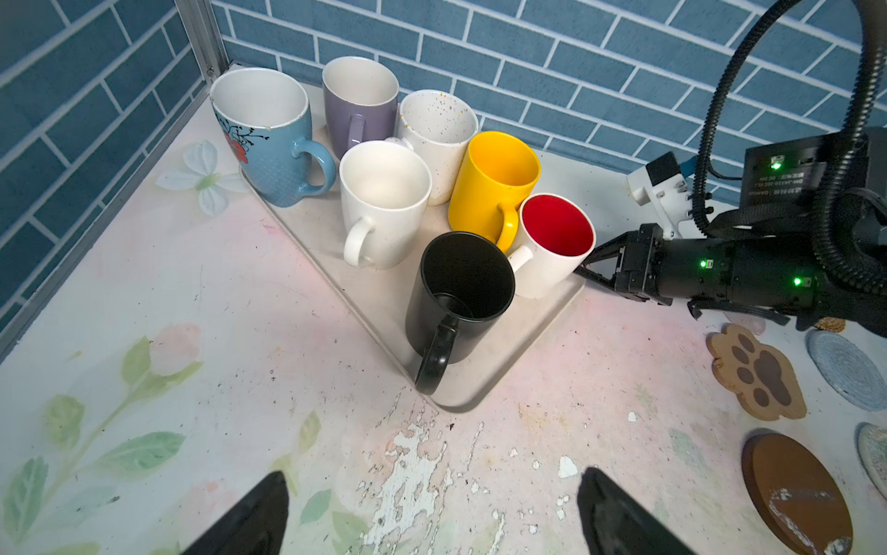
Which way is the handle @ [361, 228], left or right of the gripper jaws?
left
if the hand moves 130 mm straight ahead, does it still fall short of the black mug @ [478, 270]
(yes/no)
yes
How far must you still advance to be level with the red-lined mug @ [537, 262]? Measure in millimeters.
around 243 mm
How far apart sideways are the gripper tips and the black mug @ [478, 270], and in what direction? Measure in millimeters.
right 44 mm
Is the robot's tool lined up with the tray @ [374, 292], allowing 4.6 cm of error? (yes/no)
no
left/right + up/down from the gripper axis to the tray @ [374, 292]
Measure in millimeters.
left 65 mm, down 62 mm
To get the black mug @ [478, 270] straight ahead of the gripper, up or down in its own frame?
down
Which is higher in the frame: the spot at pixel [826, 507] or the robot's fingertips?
the robot's fingertips
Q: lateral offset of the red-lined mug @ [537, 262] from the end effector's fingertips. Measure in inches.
right 4 in
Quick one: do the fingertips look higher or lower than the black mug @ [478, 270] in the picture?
lower
